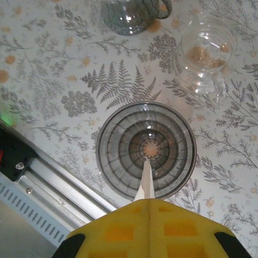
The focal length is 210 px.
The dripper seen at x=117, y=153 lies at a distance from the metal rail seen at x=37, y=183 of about 25.9 cm.
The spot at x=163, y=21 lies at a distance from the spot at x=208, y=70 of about 12.8 cm.
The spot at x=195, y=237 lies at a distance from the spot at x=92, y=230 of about 3.2 cm.
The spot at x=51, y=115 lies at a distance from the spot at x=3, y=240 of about 26.3 cm.
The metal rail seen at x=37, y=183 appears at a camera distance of 42.3 cm.
